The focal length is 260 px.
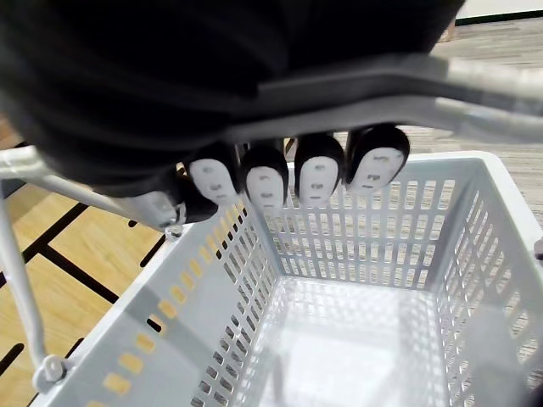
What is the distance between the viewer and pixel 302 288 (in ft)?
1.245

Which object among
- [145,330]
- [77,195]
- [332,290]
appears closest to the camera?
[77,195]

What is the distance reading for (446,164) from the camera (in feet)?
0.738

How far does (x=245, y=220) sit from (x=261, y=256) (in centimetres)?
6.6

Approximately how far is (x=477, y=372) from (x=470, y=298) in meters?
0.056

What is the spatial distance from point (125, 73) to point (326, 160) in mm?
53

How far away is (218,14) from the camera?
44mm

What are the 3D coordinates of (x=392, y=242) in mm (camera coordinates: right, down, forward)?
(147, 34, 295)

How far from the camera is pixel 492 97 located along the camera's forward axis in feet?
0.175

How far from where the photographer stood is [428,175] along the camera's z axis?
0.235 meters

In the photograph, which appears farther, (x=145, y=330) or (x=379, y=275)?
(x=379, y=275)

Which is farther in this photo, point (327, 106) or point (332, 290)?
point (332, 290)

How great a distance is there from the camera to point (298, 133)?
0.069m

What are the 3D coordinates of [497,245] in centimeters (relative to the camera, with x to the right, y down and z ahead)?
(15.8, 2.2, 17.3)

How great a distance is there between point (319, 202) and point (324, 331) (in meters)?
0.282

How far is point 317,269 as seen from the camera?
0.370m

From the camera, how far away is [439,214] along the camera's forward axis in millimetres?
252

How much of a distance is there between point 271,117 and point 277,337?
1.074 ft

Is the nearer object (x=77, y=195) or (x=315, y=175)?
(x=315, y=175)

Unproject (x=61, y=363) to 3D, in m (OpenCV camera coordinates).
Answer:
(-0.113, 0.084, 0.141)

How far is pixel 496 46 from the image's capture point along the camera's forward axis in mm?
1399

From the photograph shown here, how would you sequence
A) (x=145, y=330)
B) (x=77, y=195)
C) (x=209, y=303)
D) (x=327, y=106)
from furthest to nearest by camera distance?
(x=209, y=303), (x=145, y=330), (x=77, y=195), (x=327, y=106)

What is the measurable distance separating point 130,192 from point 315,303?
1.086 ft
